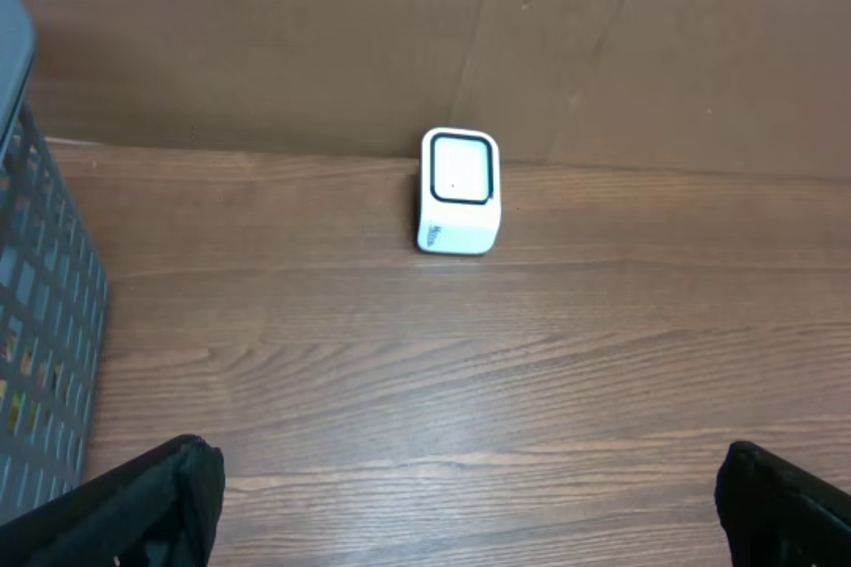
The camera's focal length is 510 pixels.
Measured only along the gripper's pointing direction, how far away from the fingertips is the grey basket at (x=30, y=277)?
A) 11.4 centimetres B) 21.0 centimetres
B)
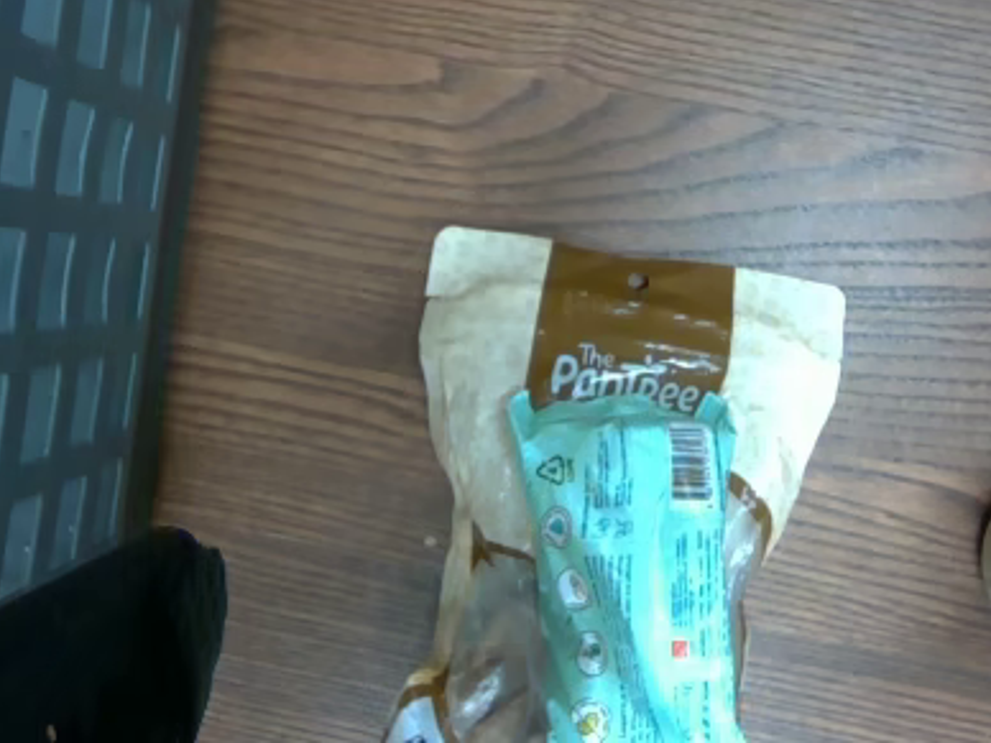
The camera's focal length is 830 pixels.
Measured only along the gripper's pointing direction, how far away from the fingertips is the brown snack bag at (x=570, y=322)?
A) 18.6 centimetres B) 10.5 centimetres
A)
